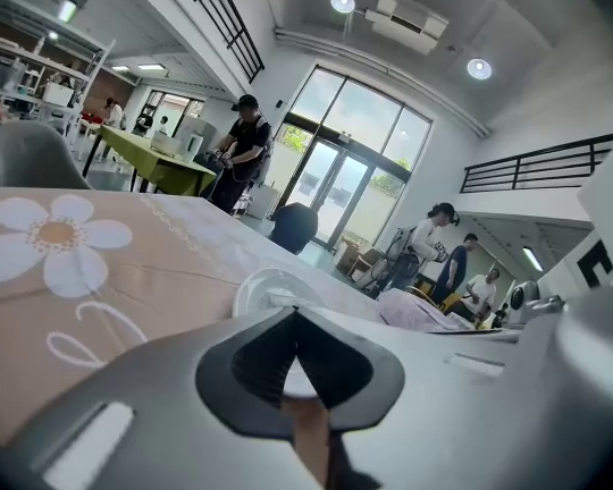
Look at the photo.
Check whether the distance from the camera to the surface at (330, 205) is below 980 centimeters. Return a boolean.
True

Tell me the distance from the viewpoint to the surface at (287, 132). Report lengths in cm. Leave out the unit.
371.8

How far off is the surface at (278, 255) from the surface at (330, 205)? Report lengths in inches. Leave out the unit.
151.6

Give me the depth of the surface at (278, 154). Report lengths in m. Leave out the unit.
3.868

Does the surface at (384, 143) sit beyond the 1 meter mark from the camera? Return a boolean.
True

